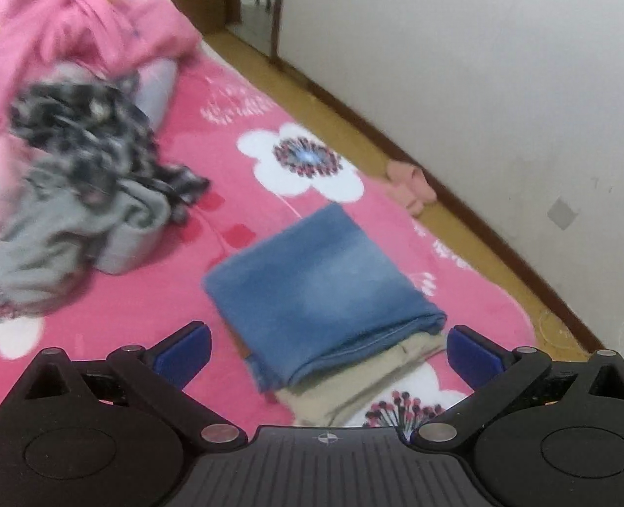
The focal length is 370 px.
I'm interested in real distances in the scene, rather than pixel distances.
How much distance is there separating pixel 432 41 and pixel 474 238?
685 millimetres

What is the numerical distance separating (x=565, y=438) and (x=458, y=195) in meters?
1.264

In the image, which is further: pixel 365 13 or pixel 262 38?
pixel 262 38

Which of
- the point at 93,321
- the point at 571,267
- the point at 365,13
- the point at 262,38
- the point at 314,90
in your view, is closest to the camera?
the point at 93,321

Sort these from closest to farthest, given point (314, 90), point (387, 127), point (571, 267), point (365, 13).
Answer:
point (571, 267), point (365, 13), point (387, 127), point (314, 90)

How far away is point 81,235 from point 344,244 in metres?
0.351

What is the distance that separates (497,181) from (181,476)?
1192 millimetres

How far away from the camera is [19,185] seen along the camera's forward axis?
0.413 m

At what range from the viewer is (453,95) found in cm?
102.4

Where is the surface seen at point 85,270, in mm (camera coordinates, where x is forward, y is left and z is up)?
(460, 332, -27)

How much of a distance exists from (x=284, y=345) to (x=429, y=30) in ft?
3.550

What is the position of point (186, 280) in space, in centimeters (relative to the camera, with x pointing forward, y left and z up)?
(48.0, 17.3, -3.7)

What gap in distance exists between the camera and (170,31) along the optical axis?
2.228 feet

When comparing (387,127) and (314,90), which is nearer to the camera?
(387,127)

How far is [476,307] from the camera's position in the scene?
1.633 ft

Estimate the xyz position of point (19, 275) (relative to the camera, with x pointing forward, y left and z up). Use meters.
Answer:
(0.370, 0.390, -0.032)

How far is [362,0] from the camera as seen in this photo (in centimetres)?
109.5

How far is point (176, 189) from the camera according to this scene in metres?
0.544

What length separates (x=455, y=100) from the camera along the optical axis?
102.8 cm

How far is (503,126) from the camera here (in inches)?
36.69

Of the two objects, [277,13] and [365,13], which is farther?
[277,13]

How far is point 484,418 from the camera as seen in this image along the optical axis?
64 millimetres

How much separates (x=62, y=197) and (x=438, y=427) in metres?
0.510
